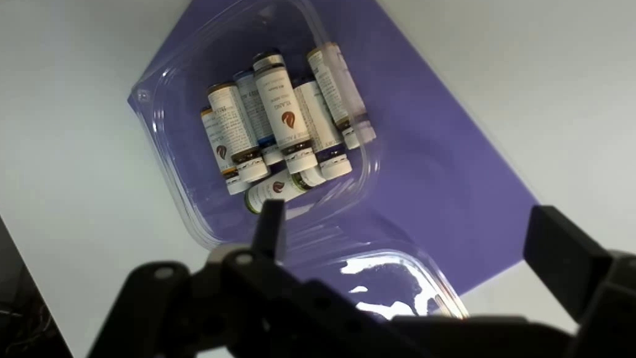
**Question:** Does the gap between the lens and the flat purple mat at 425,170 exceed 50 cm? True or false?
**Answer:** false

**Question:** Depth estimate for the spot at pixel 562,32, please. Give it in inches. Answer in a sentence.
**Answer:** From the viewpoint of this photo, the spot at pixel 562,32 is 10.3 in away.

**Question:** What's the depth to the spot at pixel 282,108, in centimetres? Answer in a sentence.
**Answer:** From the viewpoint of this photo, the spot at pixel 282,108 is 31.6 cm away.

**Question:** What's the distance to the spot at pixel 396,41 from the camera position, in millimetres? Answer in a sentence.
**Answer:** The spot at pixel 396,41 has a depth from the camera of 310 mm.

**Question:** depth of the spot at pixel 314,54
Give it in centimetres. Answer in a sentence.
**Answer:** The range from the camera to the spot at pixel 314,54 is 31.2 cm.

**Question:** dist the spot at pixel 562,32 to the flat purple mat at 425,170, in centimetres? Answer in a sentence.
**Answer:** The distance separating the spot at pixel 562,32 and the flat purple mat at 425,170 is roughly 12.0 cm.

